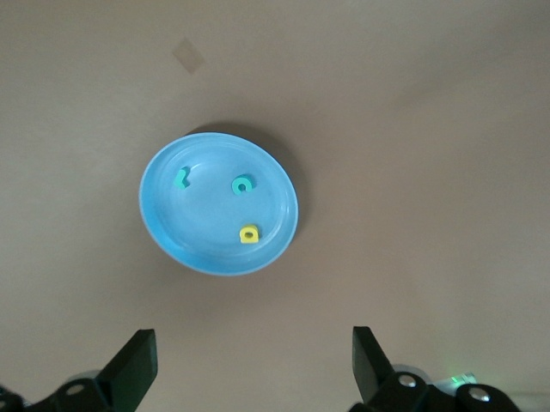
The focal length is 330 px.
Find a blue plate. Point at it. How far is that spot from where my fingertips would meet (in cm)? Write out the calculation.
Where the fingertips would meet: at (256, 335), depth ≈ 16.4 cm
Blue plate: at (210, 184), depth ≈ 42.0 cm
Forward = object depth − fingertip depth = 42.0 − 16.4 = 25.6 cm
Right of the fingertips ≈ -7.4 cm
Down from the fingertips ≈ -9.3 cm
Straight-line distance = √(forward² + right² + down²) = √(25.6² + (-7.4)² + (-9.3)²) = 28.2 cm
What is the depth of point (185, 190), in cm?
42.5
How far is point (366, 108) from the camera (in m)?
0.371
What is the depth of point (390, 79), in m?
0.356
